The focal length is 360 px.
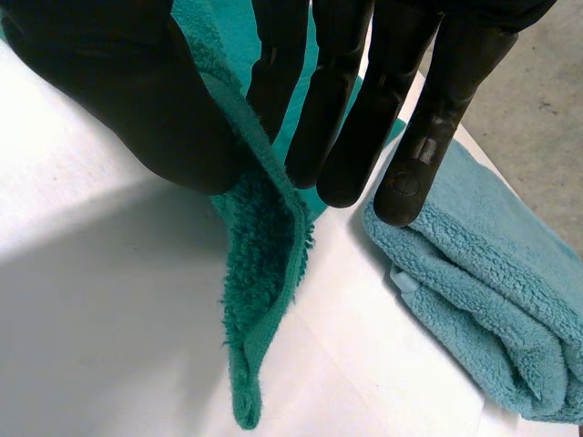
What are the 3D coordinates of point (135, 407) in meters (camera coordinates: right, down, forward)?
(-0.060, 0.076, 0.141)

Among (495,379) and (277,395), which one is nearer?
(277,395)

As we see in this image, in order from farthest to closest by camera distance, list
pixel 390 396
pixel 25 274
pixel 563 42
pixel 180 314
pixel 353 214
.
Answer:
pixel 563 42, pixel 353 214, pixel 390 396, pixel 180 314, pixel 25 274

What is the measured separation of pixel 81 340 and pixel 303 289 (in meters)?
0.12

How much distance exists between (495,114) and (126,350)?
63.5 centimetres

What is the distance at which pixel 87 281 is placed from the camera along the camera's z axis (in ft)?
0.48

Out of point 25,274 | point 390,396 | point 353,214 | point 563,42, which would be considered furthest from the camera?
point 563,42

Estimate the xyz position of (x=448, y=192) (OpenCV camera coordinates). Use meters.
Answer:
(0.118, -0.017, 0.264)

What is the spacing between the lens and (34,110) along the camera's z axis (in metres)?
0.16

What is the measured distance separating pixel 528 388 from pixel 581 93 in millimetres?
475

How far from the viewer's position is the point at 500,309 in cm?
22.5

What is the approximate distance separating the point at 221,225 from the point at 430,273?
0.14m

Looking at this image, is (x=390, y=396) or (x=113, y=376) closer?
(x=113, y=376)

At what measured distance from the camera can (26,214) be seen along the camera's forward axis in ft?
0.48

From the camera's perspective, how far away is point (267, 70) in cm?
13.4

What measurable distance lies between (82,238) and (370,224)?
0.17 meters

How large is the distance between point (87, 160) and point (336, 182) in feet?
0.39

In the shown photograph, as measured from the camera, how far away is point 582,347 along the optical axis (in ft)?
0.71

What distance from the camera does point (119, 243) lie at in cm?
16.0

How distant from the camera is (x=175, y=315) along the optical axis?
161mm

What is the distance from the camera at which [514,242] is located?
0.860 ft

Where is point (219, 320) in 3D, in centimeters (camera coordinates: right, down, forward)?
(-3.3, 5.0, 17.1)

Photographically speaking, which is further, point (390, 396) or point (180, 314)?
point (390, 396)
